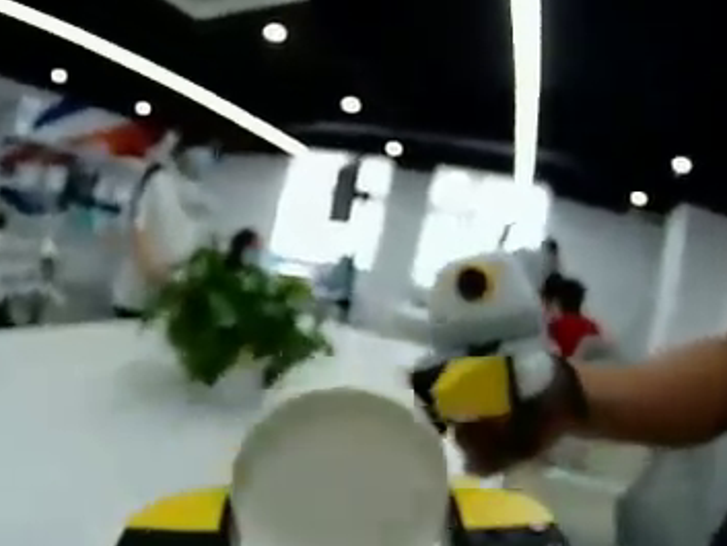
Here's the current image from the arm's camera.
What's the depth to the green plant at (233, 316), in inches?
Around 30.5 in
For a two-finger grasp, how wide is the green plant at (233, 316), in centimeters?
Around 29.0 cm
